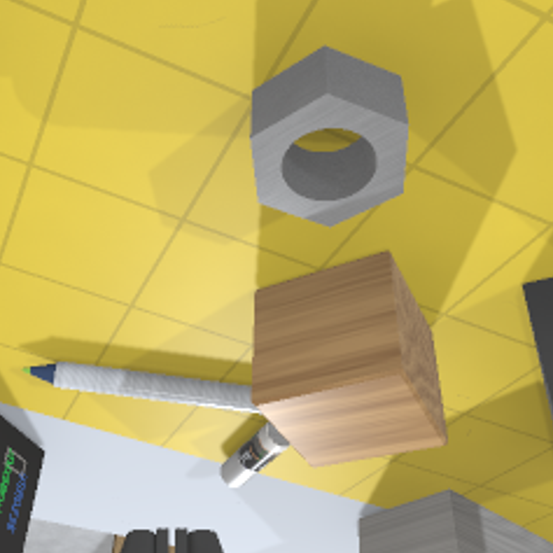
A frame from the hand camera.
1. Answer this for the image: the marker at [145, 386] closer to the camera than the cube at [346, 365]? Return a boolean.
False
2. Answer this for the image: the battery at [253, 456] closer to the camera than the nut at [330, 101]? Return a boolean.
False
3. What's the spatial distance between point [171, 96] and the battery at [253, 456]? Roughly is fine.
It's about 19 cm.
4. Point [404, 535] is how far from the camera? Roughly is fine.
About 39 cm.
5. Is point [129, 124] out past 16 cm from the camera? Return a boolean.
True
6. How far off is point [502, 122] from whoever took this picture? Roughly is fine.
21 cm from the camera.
